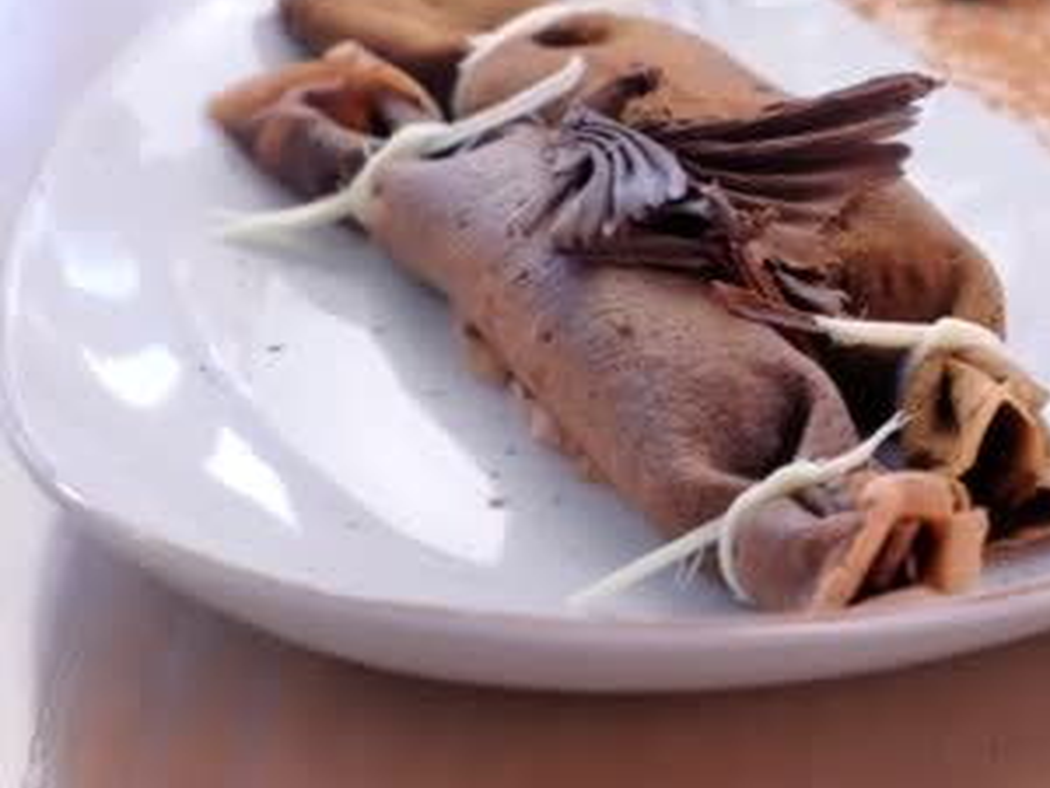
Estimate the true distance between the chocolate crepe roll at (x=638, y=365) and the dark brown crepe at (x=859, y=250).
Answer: The distance from the chocolate crepe roll at (x=638, y=365) to the dark brown crepe at (x=859, y=250) is 47 mm.
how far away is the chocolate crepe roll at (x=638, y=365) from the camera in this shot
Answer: Along the camera's viewing axis, the chocolate crepe roll at (x=638, y=365) is 620 mm out.
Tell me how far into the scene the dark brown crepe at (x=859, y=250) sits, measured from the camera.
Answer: The distance from the camera to the dark brown crepe at (x=859, y=250) is 652 mm.
